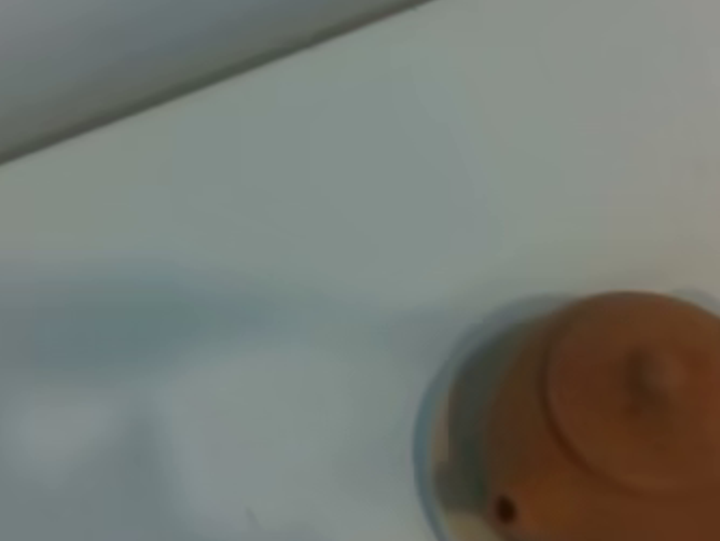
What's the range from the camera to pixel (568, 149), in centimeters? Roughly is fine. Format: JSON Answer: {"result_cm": 48}
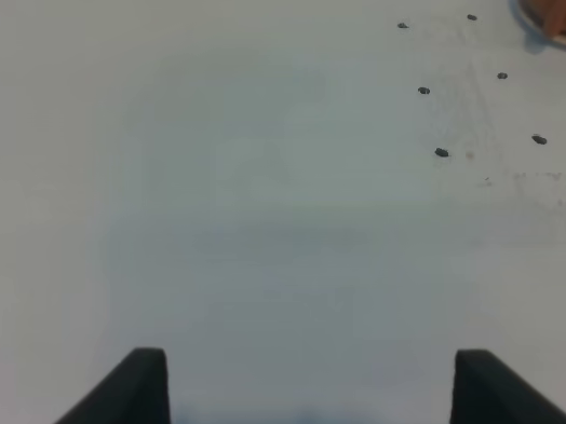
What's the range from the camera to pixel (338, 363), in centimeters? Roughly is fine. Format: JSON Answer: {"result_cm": 37}
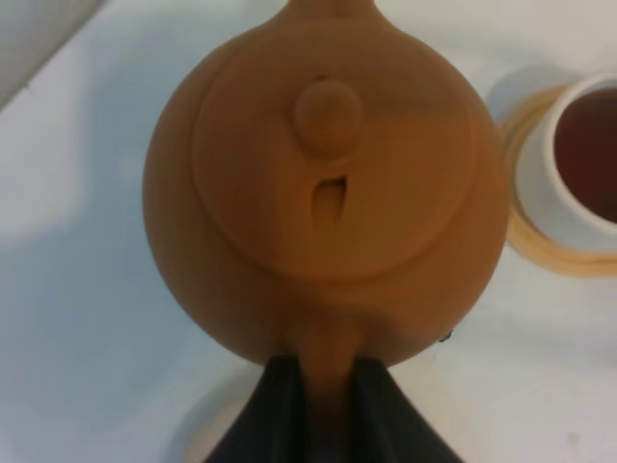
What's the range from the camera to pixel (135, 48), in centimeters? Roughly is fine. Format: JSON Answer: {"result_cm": 25}
